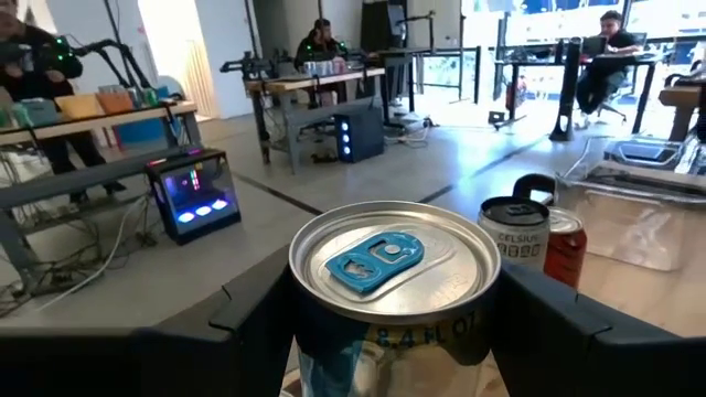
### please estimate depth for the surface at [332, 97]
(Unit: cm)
375.9 centimeters

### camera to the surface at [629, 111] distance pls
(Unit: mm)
3612 millimeters

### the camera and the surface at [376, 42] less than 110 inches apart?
No

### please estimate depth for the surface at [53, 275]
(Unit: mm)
2041 millimeters

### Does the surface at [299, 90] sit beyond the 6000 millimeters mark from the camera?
No

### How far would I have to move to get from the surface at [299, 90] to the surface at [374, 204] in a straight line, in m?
3.562 meters

